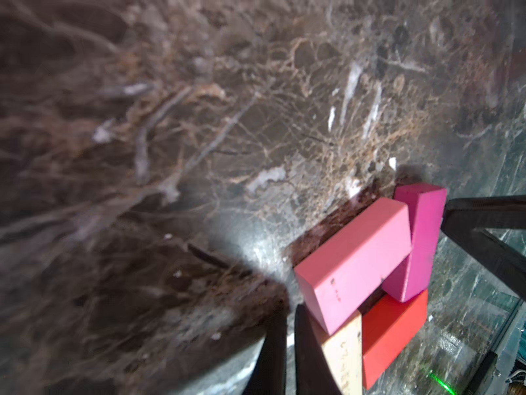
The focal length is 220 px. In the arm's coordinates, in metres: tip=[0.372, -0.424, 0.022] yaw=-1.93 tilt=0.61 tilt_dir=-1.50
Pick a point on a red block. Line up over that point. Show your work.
Red block: pixel (393, 321)
Going straight down, the gripper lands at: (284, 312)
Error right in the image ≈ 0.064 m
Error up in the image ≈ -0.025 m
Image right, in the arm's axes = (cos(yaw), sin(yaw)) = (cos(-1.93), sin(-1.93)) = (-0.352, -0.936)
Image up, in the arm's axes = (-sin(yaw), cos(yaw)) = (0.936, -0.352)
Move = error right · image right + error up · image up = 0.064 · (-0.352, -0.936) + (-0.025) · (0.936, -0.352) = (-0.046, -0.051) m
Target = tip + move = (0.372, -0.424) + (-0.046, -0.051) = (0.326, -0.475) m
Length of the move = √((-0.046)² + (-0.051)²) = 0.069 m
Lined up before the move (within 0.02 m)? 0.069 ≥ 0.02, so no
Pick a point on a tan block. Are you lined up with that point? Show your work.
Tan block: pixel (341, 346)
Going straight down, the gripper lands at: (284, 312)
Error right in the image ≈ 0.021 m
Error up in the image ≈ -0.017 m
Image right, in the arm's axes = (cos(yaw), sin(yaw)) = (cos(-1.93), sin(-1.93)) = (-0.352, -0.936)
Image up, in the arm's axes = (-sin(yaw), cos(yaw)) = (0.936, -0.352)
Move = error right · image right + error up · image up = 0.021 · (-0.352, -0.936) + (-0.017) · (0.936, -0.352) = (-0.023, -0.014) m
Target = tip + move = (0.372, -0.424) + (-0.023, -0.014) = (0.349, -0.438) m
Length of the move = √((-0.023)² + (-0.014)²) = 0.027 m
Lined up (within 0.02 m)? 0.027 ≥ 0.02, so no
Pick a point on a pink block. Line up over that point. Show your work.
Pink block: pixel (349, 265)
Going straight down, the gripper lands at: (284, 312)
Error right in the image ≈ 0.022 m
Error up in the image ≈ 0.022 m
Image right, in the arm's axes = (cos(yaw), sin(yaw)) = (cos(-1.93), sin(-1.93)) = (-0.352, -0.936)
Image up, in the arm's axes = (-sin(yaw), cos(yaw)) = (0.936, -0.352)
Move = error right · image right + error up · image up = 0.022 · (-0.352, -0.936) + 0.022 · (0.936, -0.352) = (0.013, -0.028) m
Target = tip + move = (0.372, -0.424) + (0.013, -0.028) = (0.385, -0.452) m
Length of the move = √(0.013² + (-0.028)²) = 0.031 m
Lined up before the move (within 0.02 m)? 0.031 ≥ 0.02, so no
